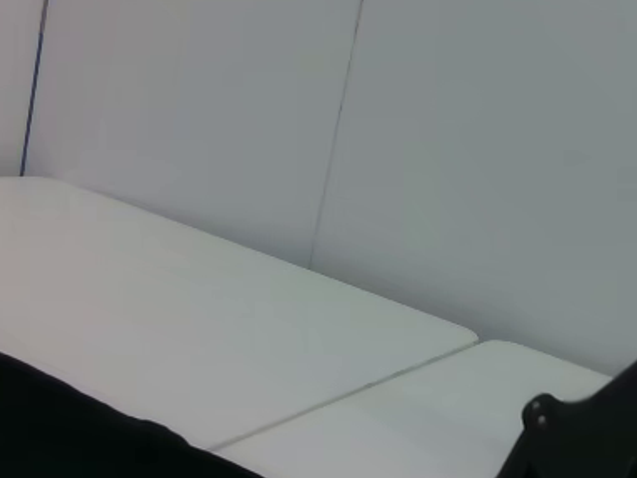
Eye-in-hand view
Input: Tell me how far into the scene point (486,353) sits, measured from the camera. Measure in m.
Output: 0.88 meters
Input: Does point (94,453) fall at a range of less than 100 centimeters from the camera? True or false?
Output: true
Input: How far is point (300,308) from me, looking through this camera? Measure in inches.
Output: 35 inches
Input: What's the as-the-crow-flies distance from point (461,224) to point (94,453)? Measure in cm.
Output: 50 centimeters
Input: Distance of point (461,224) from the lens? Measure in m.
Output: 0.97 meters
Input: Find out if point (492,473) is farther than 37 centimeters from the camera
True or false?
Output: true
